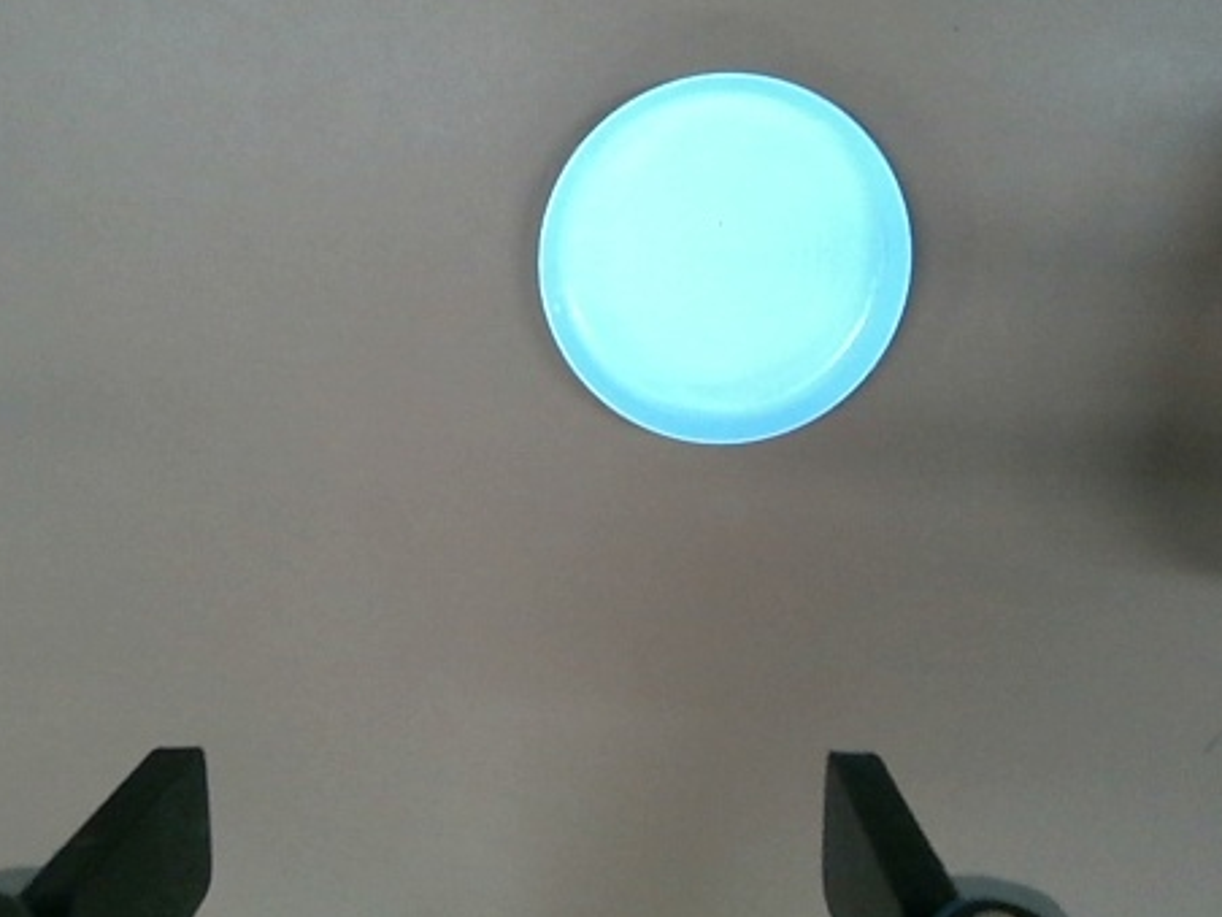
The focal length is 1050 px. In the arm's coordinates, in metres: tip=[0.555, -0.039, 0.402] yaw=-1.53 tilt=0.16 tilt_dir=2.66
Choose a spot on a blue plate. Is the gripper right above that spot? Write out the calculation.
Blue plate: pixel (725, 225)
Spot straight below the gripper: (621, 362)
Offset right in the image ≈ 0.054 m
Offset up in the image ≈ 0.071 m
Image right, in the arm's axes = (cos(yaw), sin(yaw)) = (cos(-1.53), sin(-1.53)) = (0.041, -0.999)
Image up, in the arm's axes = (-sin(yaw), cos(yaw)) = (0.999, 0.041)
Move = offset right × image right + offset up × image up = 0.054 × (0.041, -0.999) + 0.071 × (0.999, 0.041) = (0.073, -0.051) m
Goal = tip + move = (0.555, -0.039) + (0.073, -0.051) = (0.628, -0.090) m
Length of the move = √(0.073² + (-0.051)²) = 0.089 m
Lined up (within 0.02 m)? 0.089 ≥ 0.02, so no
